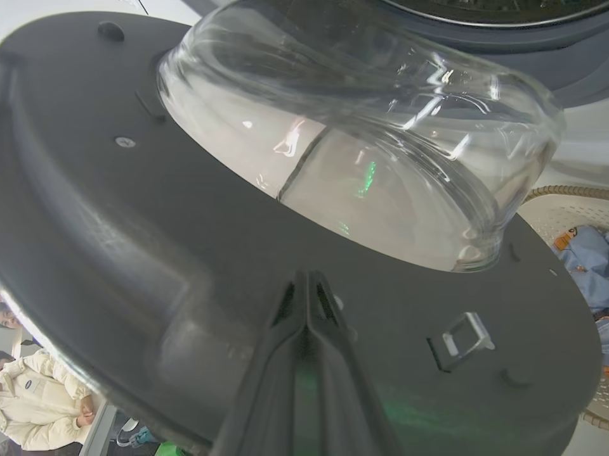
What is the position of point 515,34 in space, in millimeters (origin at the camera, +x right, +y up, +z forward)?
(195, 180, 287)

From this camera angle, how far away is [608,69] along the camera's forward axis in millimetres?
195

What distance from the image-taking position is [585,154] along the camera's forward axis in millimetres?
339

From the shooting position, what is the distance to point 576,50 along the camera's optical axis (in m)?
0.231

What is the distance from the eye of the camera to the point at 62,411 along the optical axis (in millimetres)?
1262

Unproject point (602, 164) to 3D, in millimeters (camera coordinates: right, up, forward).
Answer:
(326, 70, 339)

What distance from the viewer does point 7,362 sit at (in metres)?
1.297

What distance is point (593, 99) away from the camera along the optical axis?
0.781ft

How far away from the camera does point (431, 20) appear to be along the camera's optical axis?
1.119 feet

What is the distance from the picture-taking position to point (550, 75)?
247 mm

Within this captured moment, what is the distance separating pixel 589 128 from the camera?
0.953 feet
